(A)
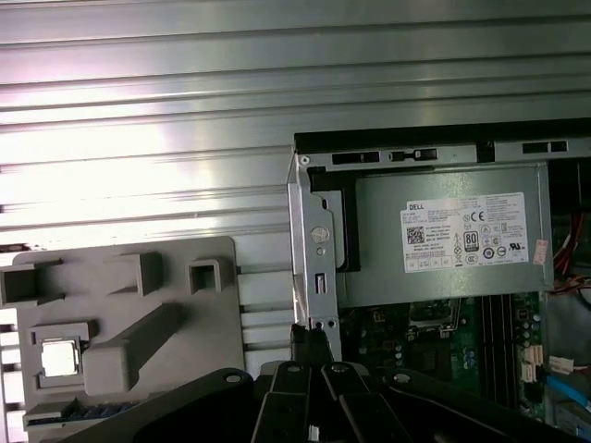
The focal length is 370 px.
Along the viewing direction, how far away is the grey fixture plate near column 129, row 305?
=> around 35.9 cm
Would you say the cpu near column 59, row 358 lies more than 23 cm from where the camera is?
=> yes
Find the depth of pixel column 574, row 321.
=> around 38.7 cm
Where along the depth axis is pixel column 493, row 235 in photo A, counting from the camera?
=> around 22.1 cm
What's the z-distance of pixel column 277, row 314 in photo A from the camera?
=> around 37.1 cm
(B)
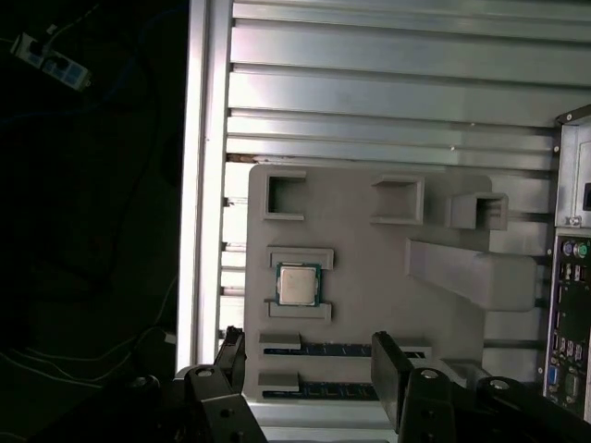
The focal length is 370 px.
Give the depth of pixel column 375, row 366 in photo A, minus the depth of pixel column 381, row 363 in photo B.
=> 22.9 cm
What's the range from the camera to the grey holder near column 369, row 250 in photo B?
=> around 32.6 cm
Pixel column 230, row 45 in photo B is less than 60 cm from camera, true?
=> yes
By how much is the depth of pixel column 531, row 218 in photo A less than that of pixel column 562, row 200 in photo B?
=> 10.5 cm
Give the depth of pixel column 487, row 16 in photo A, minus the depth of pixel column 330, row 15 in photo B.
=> 5.2 cm
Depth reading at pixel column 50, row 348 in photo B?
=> around 116.7 cm
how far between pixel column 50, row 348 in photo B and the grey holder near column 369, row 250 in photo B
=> around 126.6 cm
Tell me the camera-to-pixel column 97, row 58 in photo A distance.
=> around 36.7 cm
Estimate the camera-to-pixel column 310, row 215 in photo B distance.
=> around 32.5 cm
